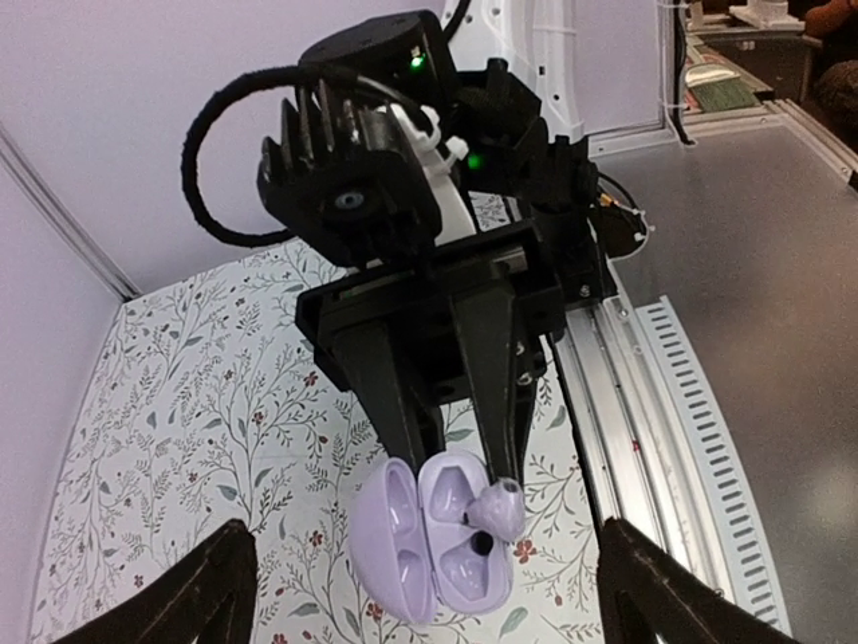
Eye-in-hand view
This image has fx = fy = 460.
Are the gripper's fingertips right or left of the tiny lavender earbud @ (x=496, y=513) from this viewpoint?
left
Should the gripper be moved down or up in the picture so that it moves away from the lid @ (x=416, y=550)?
up
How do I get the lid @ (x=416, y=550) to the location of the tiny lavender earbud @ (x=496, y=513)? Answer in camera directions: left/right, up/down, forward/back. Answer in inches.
0.8 right, 0.6 up, 0.3 back
